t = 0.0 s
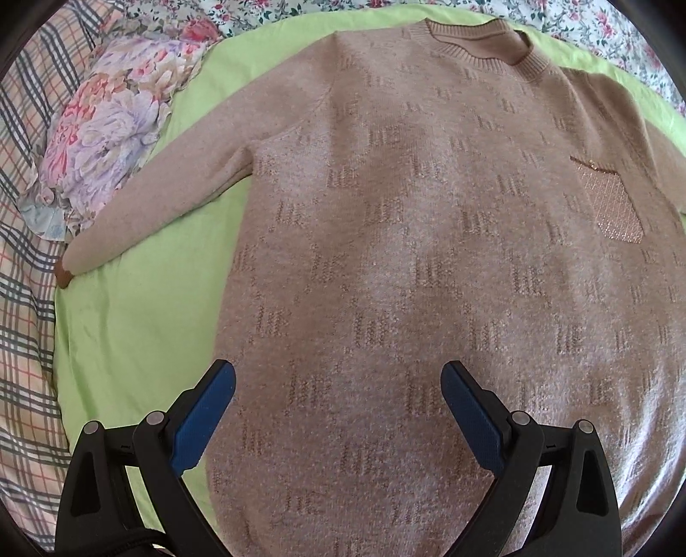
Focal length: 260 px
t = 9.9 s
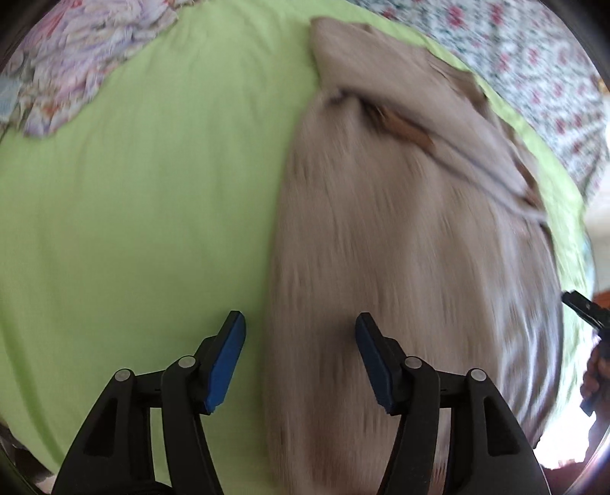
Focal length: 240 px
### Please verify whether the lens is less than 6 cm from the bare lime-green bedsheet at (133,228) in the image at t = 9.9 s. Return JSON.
{"result": false}

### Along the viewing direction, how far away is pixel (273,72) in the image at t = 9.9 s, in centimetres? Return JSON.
{"result_cm": 17.9}

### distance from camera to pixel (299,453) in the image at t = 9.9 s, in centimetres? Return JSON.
{"result_cm": 10.4}

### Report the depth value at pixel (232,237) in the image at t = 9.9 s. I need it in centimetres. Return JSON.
{"result_cm": 13.7}

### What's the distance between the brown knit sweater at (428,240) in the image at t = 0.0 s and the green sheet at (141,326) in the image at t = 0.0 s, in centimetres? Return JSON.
{"result_cm": 24.6}

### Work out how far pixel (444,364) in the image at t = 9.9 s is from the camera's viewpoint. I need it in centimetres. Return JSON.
{"result_cm": 13.9}

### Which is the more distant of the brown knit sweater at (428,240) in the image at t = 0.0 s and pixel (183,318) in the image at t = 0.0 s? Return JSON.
{"result": "pixel (183,318) in the image at t = 0.0 s"}

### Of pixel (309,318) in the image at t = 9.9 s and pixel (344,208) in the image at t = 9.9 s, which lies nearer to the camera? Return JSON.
{"result": "pixel (309,318) in the image at t = 9.9 s"}

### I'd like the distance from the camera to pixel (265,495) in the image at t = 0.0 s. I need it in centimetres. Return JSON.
{"result_cm": 12.9}

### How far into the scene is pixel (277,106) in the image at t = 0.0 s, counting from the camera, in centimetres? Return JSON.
{"result_cm": 22.6}

